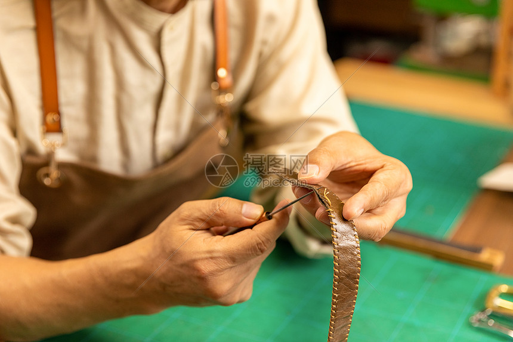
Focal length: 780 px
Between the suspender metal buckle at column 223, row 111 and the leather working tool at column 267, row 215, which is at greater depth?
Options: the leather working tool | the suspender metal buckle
the suspender metal buckle
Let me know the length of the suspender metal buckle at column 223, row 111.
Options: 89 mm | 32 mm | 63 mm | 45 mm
63 mm
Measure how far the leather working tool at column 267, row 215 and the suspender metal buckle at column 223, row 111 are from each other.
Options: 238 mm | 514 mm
238 mm
